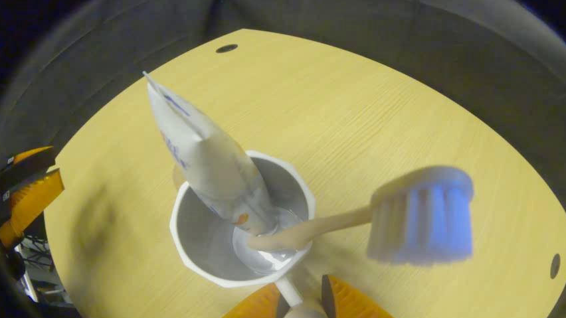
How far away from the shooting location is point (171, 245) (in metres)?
0.190

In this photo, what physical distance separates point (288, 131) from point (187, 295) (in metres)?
0.239

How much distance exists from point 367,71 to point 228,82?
0.832 ft

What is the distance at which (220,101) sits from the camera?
1.087 feet

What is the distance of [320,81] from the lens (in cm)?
34.8

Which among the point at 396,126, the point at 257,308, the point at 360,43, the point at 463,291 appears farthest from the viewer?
the point at 360,43

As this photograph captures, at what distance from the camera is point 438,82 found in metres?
0.354

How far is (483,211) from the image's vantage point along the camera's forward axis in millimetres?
176

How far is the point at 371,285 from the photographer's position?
0.492 ft

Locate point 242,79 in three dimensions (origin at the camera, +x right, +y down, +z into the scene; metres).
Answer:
(-0.073, -0.164, 0.367)

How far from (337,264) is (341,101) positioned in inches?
10.01

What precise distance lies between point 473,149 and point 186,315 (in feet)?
1.450

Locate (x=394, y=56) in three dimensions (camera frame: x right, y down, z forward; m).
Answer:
(0.240, -0.284, 0.408)

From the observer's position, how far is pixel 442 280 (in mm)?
137

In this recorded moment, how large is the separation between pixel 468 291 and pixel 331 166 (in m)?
0.223

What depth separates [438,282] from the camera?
0.137 meters

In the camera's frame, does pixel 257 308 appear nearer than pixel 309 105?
Yes

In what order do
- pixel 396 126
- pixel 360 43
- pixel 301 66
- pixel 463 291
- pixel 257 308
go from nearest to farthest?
1. pixel 257 308
2. pixel 463 291
3. pixel 396 126
4. pixel 301 66
5. pixel 360 43

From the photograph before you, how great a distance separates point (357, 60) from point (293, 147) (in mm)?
300

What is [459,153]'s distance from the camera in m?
0.239

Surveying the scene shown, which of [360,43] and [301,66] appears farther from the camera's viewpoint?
[360,43]

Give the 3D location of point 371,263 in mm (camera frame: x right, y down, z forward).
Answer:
(80, 104, 163)

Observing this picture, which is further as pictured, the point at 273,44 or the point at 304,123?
the point at 273,44
